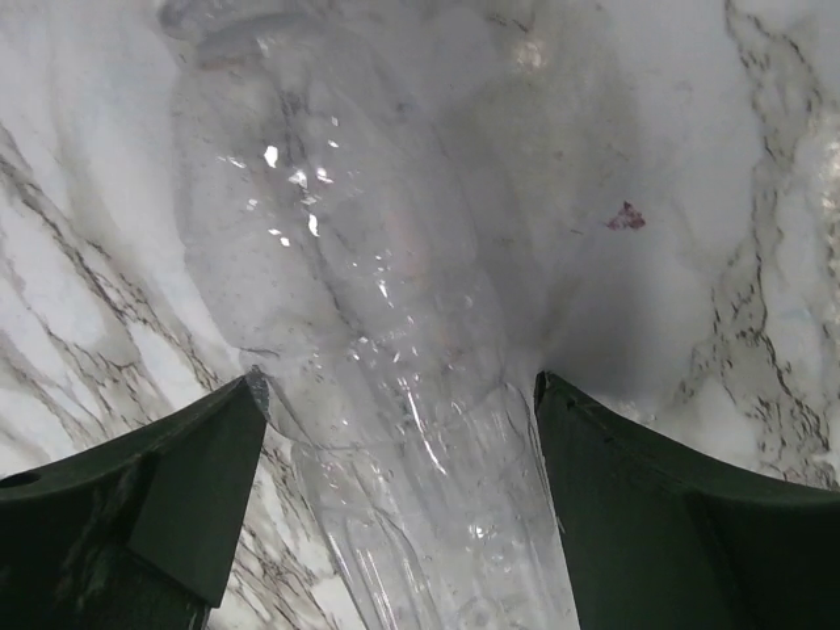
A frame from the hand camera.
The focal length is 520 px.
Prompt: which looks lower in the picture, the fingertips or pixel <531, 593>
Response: Pixel <531, 593>.

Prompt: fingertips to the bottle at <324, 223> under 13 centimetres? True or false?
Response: True.

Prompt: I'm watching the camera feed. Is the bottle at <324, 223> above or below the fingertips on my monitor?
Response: Above.

